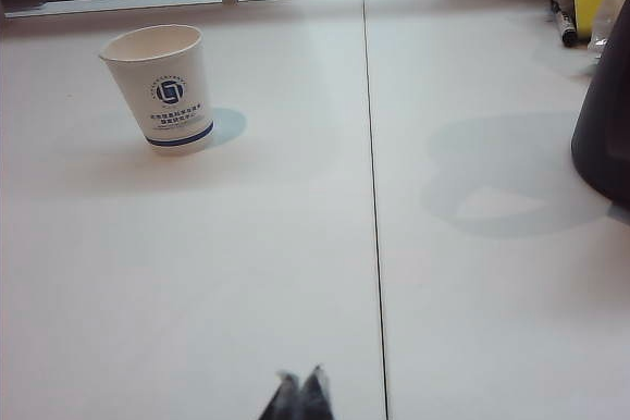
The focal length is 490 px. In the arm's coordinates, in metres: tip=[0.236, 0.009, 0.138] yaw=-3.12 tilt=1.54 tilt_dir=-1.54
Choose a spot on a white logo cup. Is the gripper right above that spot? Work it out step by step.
White logo cup: at (162, 89)
Spot straight below the gripper: below the image
Error right in the image ≈ -0.136 m
Error up in the image ≈ 0.275 m
Image right, in the arm's axes = (cos(yaw), sin(yaw)) = (cos(-3.12), sin(-3.12)) = (-1.000, -0.022)
Image up, in the arm's axes = (-sin(yaw), cos(yaw)) = (0.022, -1.000)
Move = error right × image right + error up × image up = -0.136 × (-1.000, -0.022) + 0.275 × (0.022, -1.000) = (0.142, -0.272) m
Target = tip + move = (0.236, 0.009) + (0.142, -0.272) = (0.378, -0.263) m
Distance to move = √(0.142² + (-0.272)²) = 0.307 m
Lined up (within 0.02 m)? 0.307 ≥ 0.02, so no
